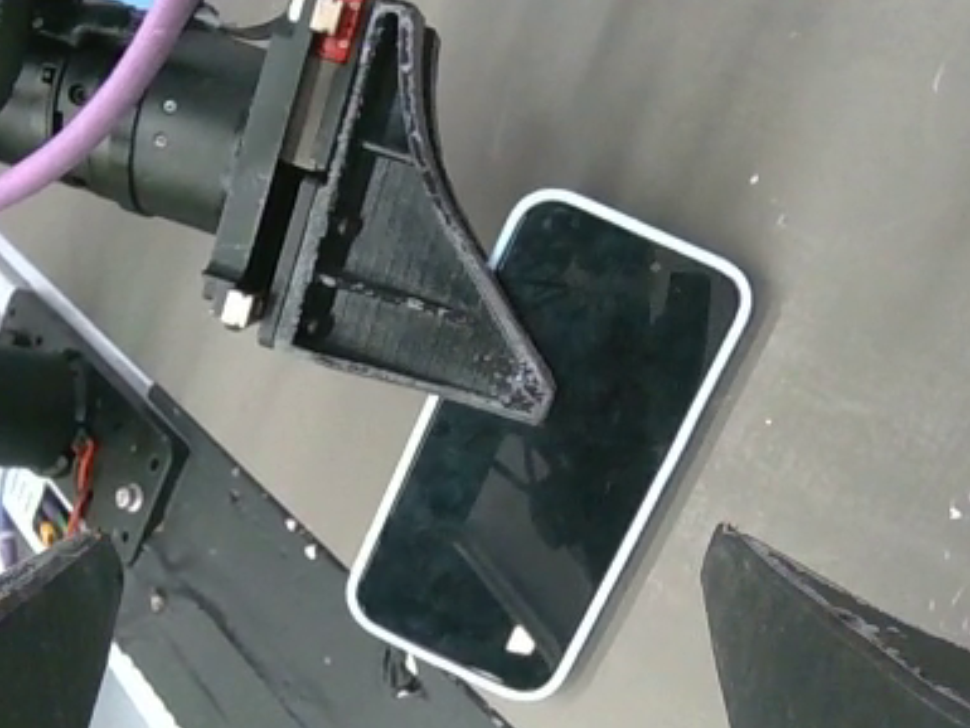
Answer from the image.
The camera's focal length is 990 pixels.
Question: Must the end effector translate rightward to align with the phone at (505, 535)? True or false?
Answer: true

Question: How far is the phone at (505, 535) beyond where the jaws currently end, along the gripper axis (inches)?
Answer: 4.0 in

